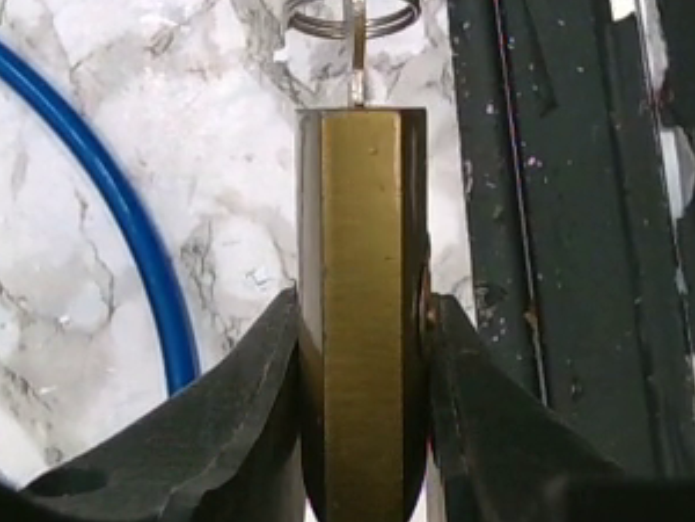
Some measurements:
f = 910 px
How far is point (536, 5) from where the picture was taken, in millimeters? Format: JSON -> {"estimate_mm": 388}
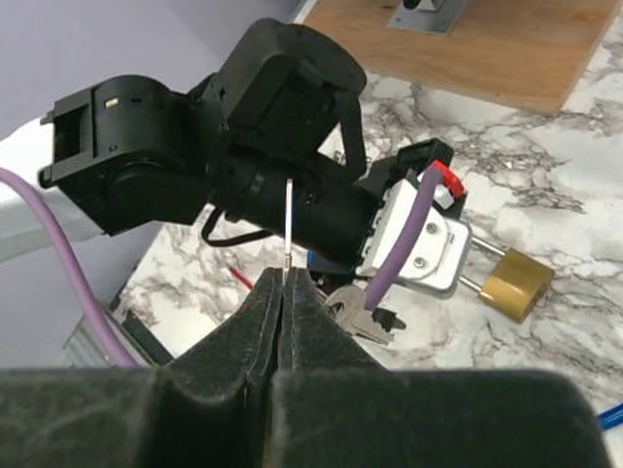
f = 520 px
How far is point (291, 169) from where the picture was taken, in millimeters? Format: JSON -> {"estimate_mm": 323}
